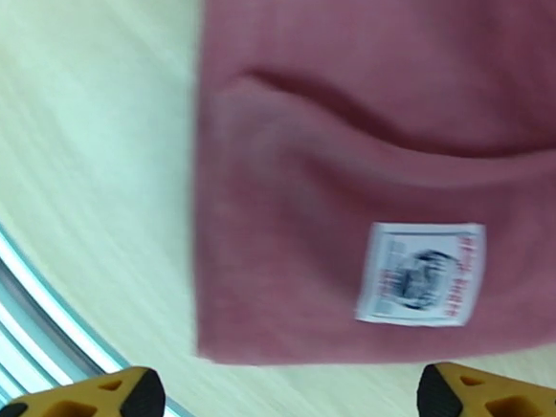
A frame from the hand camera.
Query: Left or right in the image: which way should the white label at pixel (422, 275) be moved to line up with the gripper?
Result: left
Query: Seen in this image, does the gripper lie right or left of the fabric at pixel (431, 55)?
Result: left
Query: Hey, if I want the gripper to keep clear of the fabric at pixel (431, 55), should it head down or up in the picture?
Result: down
